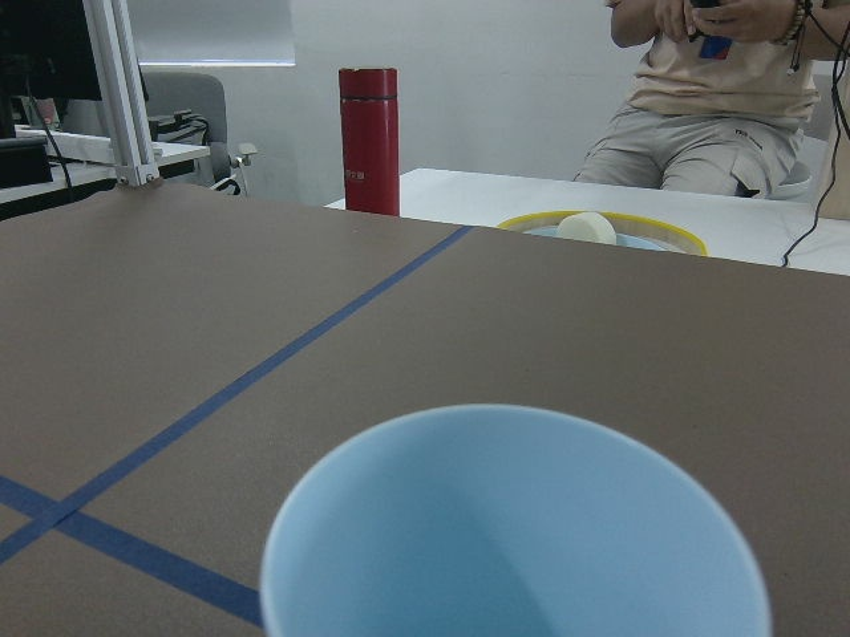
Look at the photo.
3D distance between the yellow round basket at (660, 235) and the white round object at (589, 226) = 0.08 meters
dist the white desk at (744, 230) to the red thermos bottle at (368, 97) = 0.58 meters
